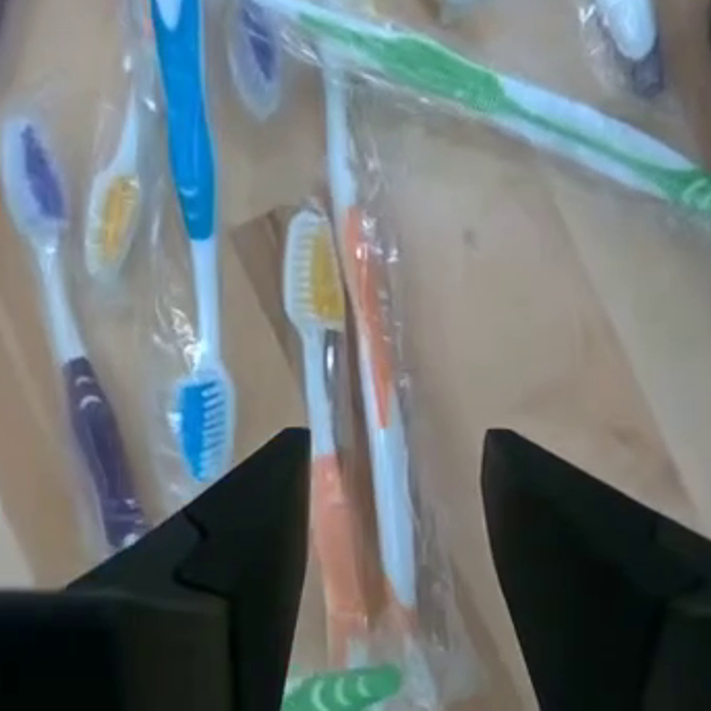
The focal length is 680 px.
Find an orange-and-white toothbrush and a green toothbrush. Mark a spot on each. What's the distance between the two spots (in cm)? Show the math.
Orange-and-white toothbrush: at (314, 282), depth ≈ 18.3 cm
Green toothbrush: at (537, 117), depth ≈ 17.7 cm
Gap across the image ≈ 7.3 cm
Depth gap = 18.3 - 17.7 = 0.6 cm
Straight-line distance = √(gap across the image² + depth gap²) = √(7.3² + 0.6²) = 7.3 cm
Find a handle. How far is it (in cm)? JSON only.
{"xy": [88, 401], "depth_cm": 18.3}
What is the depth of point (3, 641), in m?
0.036
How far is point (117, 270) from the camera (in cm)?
18.5
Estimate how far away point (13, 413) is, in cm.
18.5
